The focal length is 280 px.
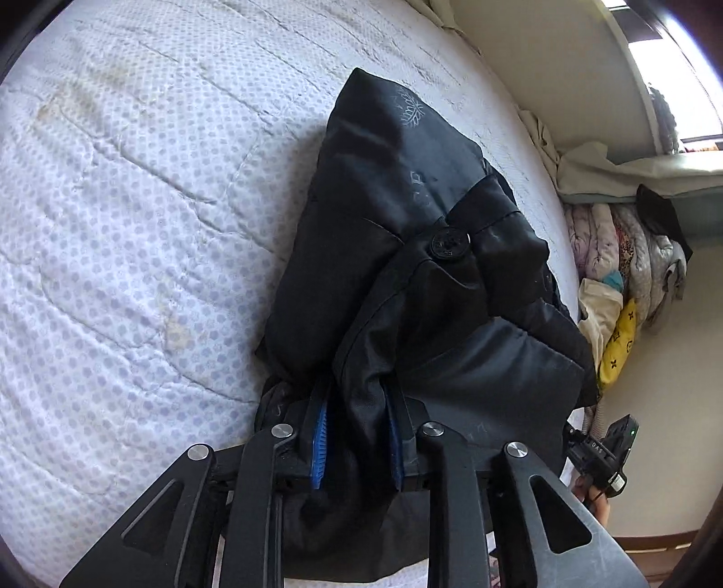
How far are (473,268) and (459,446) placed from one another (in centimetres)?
5.9

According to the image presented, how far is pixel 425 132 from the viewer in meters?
0.123

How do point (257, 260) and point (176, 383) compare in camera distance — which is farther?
point (257, 260)

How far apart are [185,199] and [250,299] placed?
0.058 m

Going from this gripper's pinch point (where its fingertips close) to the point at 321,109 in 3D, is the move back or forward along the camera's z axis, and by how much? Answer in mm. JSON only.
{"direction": "forward", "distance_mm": 32}

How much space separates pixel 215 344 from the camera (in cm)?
10.8

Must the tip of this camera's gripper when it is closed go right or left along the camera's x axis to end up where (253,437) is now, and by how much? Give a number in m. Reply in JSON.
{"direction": "left", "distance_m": 0.029}

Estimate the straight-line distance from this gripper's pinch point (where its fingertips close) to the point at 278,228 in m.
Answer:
0.083

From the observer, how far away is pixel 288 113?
0.144 metres

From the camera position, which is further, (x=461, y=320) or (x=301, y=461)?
(x=461, y=320)

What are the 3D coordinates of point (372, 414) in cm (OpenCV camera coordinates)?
(0.7, 3.9, 9.7)

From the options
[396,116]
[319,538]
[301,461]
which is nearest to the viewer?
[301,461]

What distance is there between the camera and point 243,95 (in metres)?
0.125

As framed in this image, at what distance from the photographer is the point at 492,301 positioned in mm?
99

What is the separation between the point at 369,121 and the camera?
0.114 m

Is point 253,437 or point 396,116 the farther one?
point 396,116

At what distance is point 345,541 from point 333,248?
0.128 metres

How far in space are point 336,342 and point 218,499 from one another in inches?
2.85

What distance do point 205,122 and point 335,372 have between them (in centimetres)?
14.5

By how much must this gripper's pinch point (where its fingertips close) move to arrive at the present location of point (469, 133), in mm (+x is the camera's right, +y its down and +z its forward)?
(170, -288, 191)

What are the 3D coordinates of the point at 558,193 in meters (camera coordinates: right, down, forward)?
(0.664, -0.368, 0.664)

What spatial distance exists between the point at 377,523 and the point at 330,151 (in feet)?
0.561

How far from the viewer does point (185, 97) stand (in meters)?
0.101

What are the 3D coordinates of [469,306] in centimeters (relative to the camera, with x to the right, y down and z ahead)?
(4.3, 0.0, 9.7)

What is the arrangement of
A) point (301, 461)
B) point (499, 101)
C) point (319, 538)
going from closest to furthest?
point (301, 461)
point (319, 538)
point (499, 101)

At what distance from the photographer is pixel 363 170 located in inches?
4.30

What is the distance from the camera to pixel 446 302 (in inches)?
3.85
